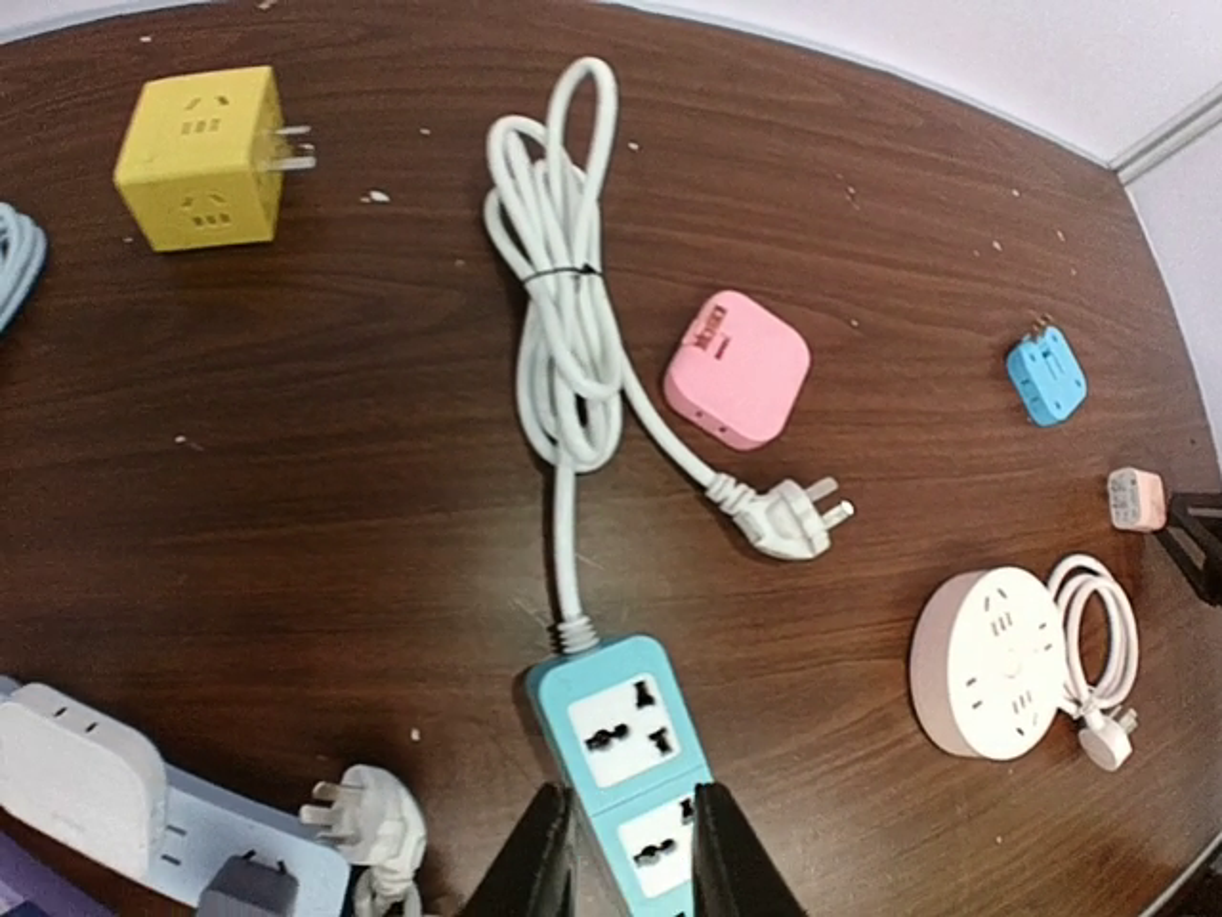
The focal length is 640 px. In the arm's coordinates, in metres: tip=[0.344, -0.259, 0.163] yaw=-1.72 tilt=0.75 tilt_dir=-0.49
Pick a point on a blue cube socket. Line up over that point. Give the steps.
Blue cube socket: at (1045, 371)
Spot straight below the gripper: (515, 718)
Gap right in the image ≈ 0.326 m
Gap up in the image ≈ 0.192 m
Image right, in the arm's axes = (cos(yaw), sin(yaw)) = (cos(-1.72), sin(-1.72)) = (-0.149, -0.989)
Image up, in the arm's axes = (-sin(yaw), cos(yaw)) = (0.989, -0.149)
Move = gap right × image right + gap up × image up = 0.326 × (-0.149, -0.989) + 0.192 × (0.989, -0.149) = (0.141, -0.351) m
New position = tip + move = (0.344, -0.259) + (0.141, -0.351) = (0.485, -0.610) m
Length of the move = √(0.141² + (-0.351)²) = 0.378 m
Lined up to begin with (within 0.02 m)? 0.378 ≥ 0.02, so no
